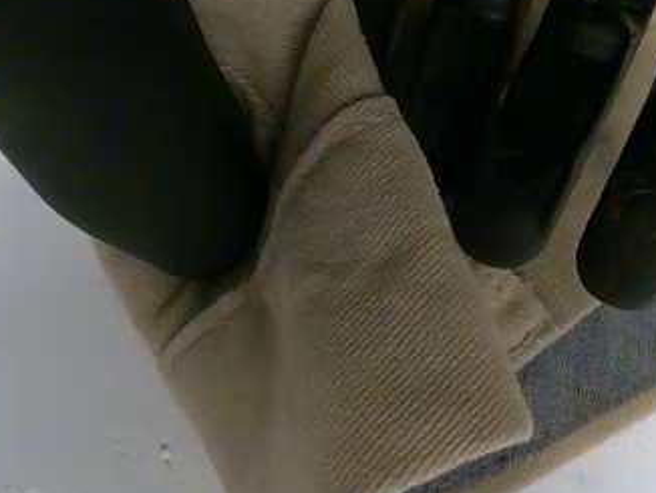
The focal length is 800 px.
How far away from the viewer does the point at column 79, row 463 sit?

Around 4.6 inches.

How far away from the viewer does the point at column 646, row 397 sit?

Around 5.5 inches.

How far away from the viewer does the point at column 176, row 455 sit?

Around 4.7 inches.

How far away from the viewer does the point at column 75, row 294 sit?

Around 4.9 inches.

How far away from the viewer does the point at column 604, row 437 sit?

Around 5.3 inches.

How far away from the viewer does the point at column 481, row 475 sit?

Around 4.9 inches.

